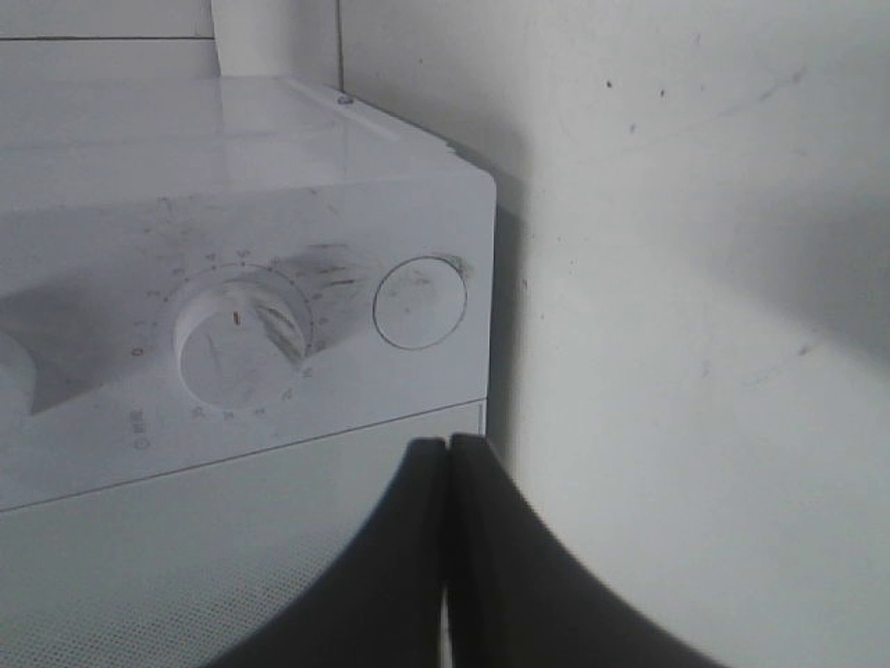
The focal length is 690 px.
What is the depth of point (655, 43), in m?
0.18
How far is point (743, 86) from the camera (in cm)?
15.8
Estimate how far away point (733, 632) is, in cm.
18.9
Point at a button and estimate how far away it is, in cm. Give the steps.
Pixel: (423, 301)
Edges: (419, 256), (419, 350)
Apparent span = 350 − 256 = 94 px
Actual span ≈ 3.5 cm
Distance from the camera = focal length × actual span ÷ apparent span = 690 × 3.5 ÷ 94 = 25.7 cm
